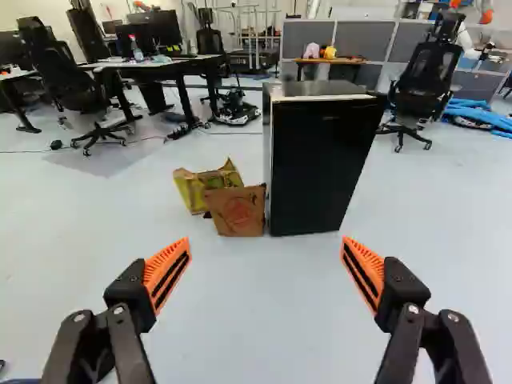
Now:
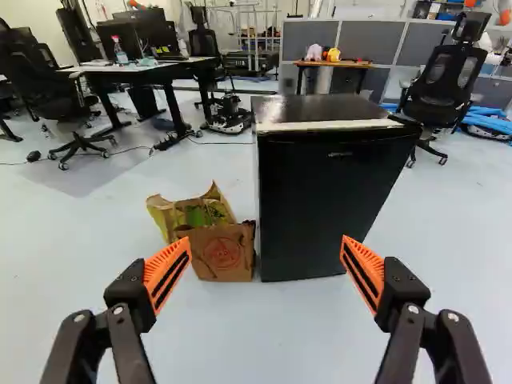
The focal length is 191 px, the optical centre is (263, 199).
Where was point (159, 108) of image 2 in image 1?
[168, 103]
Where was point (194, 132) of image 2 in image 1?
[203, 124]
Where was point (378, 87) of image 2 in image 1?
[371, 82]
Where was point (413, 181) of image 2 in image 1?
[400, 163]
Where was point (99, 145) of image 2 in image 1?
[118, 134]
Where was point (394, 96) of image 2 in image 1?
[385, 90]
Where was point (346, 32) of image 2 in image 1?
[341, 31]
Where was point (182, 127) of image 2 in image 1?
[191, 120]
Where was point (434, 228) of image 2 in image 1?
[415, 198]
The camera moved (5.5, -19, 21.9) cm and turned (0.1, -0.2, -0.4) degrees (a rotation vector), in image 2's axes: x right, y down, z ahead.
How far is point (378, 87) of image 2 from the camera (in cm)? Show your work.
Match in image 1: (371, 82)
Lens distortion: small
Corrected for the turn = (371, 82) rotated by (-0.1, 0.2, 0.4) degrees = (373, 83)
Parallax in x = 373 - 378 = -5 px, too small to triangulate
Estimated depth ≈ 289.0 cm
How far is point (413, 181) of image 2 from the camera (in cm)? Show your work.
Match in image 1: (400, 163)
Lens distortion: small
Corrected for the turn = (400, 163) rotated by (-0.1, 0.2, 0.4) degrees = (401, 164)
Parallax in y = 164 - 181 = -17 px
Pixels from centre = 164 - 199 = -35 px
Depth = (focal length × move down - pixels from centre × move ahead) / parallax = (191 × (-19) - (-35) × 21.9) / (-17) = (-3629 - (-766.5)) / (-17) = -2862.5 / (-17) = 168.4 cm
